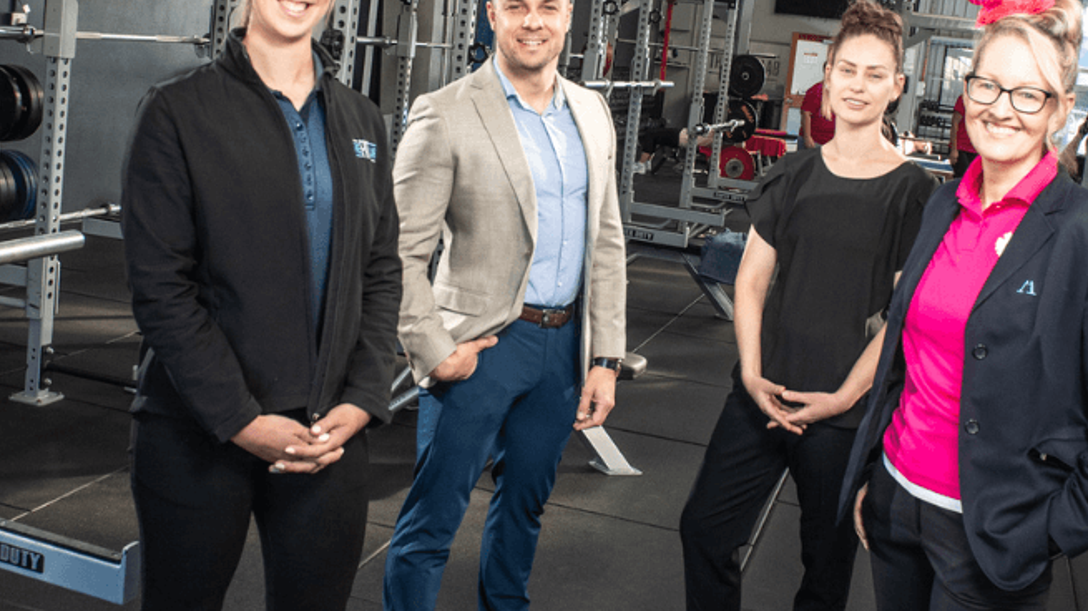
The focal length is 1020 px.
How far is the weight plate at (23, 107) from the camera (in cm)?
356.6
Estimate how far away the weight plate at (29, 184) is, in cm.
371.1
